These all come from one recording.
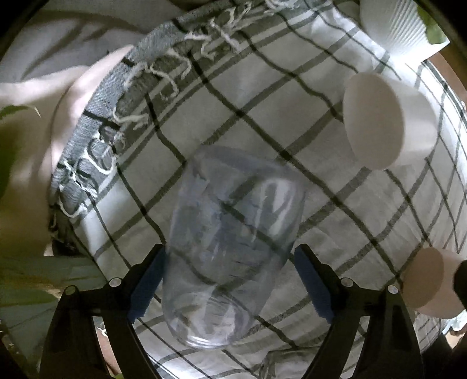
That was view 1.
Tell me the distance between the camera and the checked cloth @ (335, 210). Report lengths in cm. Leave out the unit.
12.2
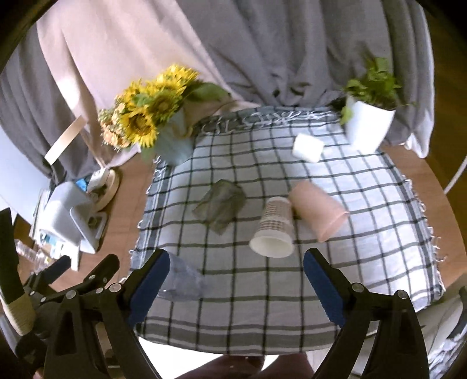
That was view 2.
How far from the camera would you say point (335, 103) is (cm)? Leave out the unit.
46.3
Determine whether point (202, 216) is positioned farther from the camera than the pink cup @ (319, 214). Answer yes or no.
yes
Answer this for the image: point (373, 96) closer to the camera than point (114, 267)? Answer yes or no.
no
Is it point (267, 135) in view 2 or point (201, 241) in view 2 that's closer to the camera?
point (201, 241) in view 2
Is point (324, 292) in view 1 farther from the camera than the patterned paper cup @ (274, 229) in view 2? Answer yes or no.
no
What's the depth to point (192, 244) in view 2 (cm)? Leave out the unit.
35.8
